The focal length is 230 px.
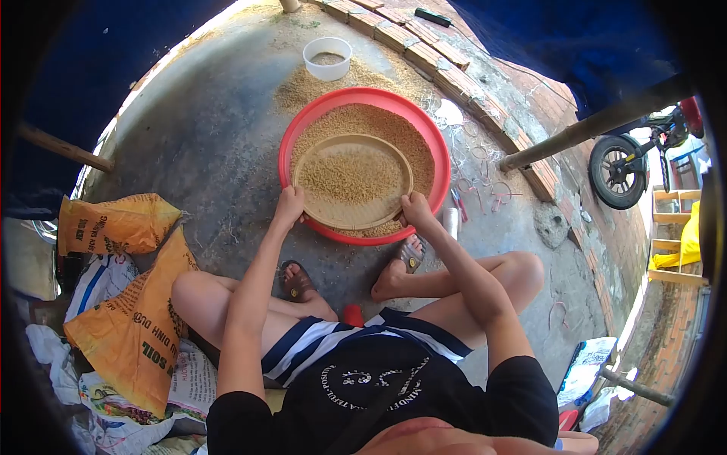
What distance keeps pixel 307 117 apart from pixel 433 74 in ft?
1.808

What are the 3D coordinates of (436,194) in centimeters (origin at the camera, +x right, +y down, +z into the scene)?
(20.1, -8.5, 60.1)

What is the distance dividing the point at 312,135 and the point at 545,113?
1.157 m

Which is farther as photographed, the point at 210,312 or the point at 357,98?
the point at 357,98

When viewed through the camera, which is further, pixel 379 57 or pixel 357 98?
pixel 379 57

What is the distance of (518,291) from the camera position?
355 millimetres

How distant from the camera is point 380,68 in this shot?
786 mm

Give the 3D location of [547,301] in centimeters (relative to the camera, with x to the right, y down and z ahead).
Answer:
(78.5, 31.4, 71.1)

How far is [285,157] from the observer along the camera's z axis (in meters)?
0.580

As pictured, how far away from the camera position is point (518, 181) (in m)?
0.763

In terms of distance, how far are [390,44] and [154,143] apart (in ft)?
3.730

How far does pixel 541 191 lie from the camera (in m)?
0.726

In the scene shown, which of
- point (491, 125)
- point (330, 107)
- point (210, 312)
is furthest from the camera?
point (491, 125)

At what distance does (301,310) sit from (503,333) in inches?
17.45

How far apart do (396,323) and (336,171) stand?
369mm

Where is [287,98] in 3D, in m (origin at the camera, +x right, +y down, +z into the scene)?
(-0.269, -0.465, 0.724)

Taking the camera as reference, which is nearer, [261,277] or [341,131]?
[261,277]

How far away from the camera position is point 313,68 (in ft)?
2.344

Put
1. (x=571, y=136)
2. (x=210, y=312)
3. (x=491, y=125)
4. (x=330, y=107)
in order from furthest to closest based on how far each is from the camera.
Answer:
(x=491, y=125) > (x=330, y=107) > (x=571, y=136) > (x=210, y=312)

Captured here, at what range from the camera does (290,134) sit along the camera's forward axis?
58.0cm

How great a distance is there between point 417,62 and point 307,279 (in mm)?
915

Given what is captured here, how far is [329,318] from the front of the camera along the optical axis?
595 millimetres

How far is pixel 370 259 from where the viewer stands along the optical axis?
69.6 cm
